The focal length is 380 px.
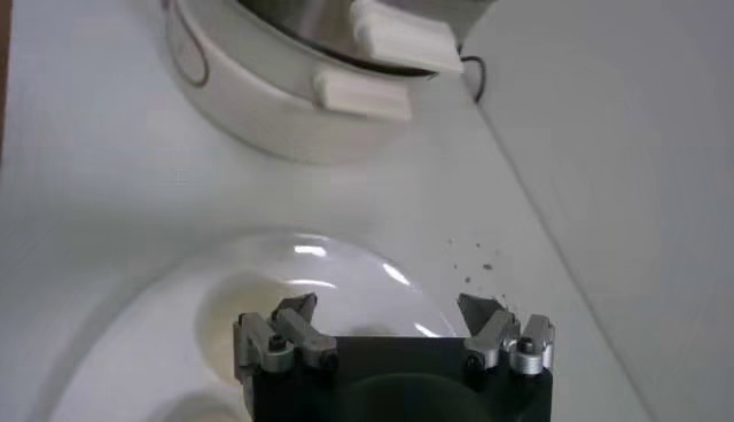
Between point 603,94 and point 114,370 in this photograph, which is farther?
point 603,94

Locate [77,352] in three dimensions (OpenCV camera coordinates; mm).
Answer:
(-186, 88, 235)

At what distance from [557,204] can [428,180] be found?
0.210 meters

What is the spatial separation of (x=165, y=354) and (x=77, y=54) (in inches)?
11.58

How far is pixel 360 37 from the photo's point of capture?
235 mm

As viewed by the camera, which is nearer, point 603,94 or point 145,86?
point 145,86

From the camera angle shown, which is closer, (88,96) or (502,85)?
(88,96)

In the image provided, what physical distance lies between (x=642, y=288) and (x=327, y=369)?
450mm

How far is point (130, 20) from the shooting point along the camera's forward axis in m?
0.392

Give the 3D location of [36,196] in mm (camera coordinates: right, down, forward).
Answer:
(-255, -12, 284)

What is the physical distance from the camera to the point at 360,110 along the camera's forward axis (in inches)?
11.31

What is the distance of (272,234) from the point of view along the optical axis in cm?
32.6

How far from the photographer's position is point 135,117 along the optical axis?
0.345m

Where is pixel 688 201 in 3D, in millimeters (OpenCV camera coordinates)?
(340, -12, 398)

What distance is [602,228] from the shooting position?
0.481 metres

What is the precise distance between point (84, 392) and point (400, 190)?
329 mm

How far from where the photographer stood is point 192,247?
314 millimetres

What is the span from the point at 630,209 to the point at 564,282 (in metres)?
0.120

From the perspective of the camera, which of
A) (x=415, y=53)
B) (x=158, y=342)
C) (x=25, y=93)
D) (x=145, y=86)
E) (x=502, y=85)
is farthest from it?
(x=502, y=85)

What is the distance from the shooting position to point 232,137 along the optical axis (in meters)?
0.379

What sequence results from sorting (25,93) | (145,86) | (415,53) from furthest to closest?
1. (145,86)
2. (25,93)
3. (415,53)

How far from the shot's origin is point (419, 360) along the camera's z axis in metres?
0.149

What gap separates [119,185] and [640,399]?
1.986 ft
